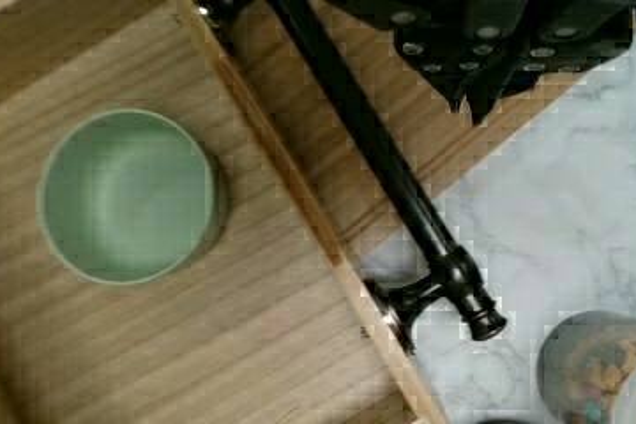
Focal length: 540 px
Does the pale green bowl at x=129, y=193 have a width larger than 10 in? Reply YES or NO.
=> NO.
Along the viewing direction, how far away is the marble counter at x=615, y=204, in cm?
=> 41.8 cm.
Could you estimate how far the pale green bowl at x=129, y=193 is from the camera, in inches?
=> 15.4 in.
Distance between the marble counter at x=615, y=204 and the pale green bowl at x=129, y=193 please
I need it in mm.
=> 361 mm.
